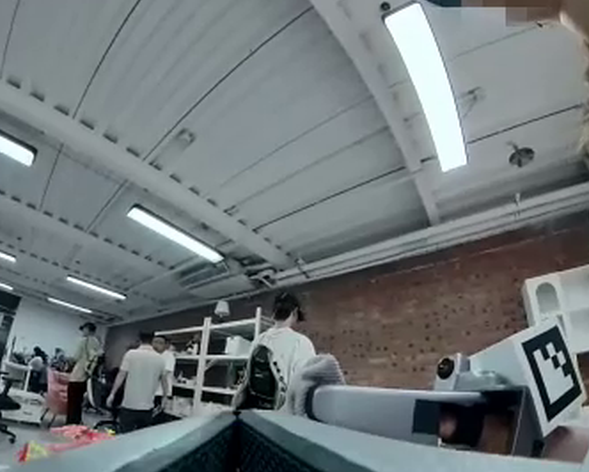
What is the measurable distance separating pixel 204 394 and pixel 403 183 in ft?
12.503

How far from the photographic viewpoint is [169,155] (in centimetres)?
230.1

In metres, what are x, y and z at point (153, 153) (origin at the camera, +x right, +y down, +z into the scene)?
(-1.254, -0.803, 2.233)

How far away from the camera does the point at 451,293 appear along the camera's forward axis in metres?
2.688

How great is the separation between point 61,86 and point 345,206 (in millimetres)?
2881

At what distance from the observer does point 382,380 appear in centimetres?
261.4

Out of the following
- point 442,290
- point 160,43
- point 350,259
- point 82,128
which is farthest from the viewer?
point 350,259

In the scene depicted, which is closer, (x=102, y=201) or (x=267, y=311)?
(x=102, y=201)

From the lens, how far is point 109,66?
1.520 meters

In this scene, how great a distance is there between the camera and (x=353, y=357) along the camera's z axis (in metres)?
2.908

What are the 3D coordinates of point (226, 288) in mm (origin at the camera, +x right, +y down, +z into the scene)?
(-1117, 860, 4276)

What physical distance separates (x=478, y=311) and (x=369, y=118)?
206.0cm

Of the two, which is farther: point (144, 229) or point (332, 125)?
point (144, 229)

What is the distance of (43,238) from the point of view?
335.1 centimetres

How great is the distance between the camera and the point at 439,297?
2.740 metres

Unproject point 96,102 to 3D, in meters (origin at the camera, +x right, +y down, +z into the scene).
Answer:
(-1.511, -1.160, 1.724)

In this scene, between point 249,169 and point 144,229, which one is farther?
point 144,229

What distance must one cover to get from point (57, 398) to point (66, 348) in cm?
230.9

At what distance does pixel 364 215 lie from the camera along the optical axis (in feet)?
10.261

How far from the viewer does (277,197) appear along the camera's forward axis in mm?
2881

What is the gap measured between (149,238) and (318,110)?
2.872 metres

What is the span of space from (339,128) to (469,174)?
1372mm

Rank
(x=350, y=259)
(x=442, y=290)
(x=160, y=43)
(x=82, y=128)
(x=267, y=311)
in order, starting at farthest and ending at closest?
(x=267, y=311) > (x=350, y=259) > (x=442, y=290) > (x=82, y=128) > (x=160, y=43)
